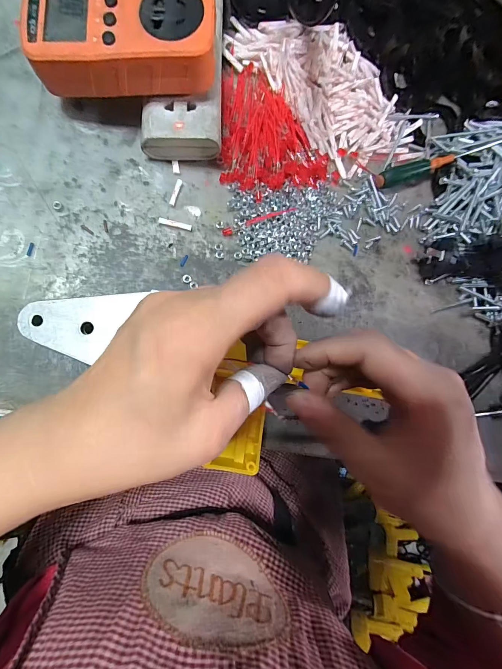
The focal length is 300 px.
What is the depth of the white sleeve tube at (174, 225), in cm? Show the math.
Edge pixels: (157, 220), (192, 229)
True span ~ 3.0 cm
Span in the image = sqrt((192 - 157)**2 + (229 - 220)**2) = 36 px
Distance from the camera = focal length * true span / span in the image = 300 * 3.0 / 36 = 25.0 cm
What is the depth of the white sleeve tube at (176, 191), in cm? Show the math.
Edge pixels: (181, 179), (171, 206)
True span ~ 2.4 cm
Span in the image = sqrt((181 - 171)**2 + (206 - 179)**2) = 29 px
Distance from the camera = focal length * true span / span in the image = 300 * 2.4 / 29 = 24.8 cm
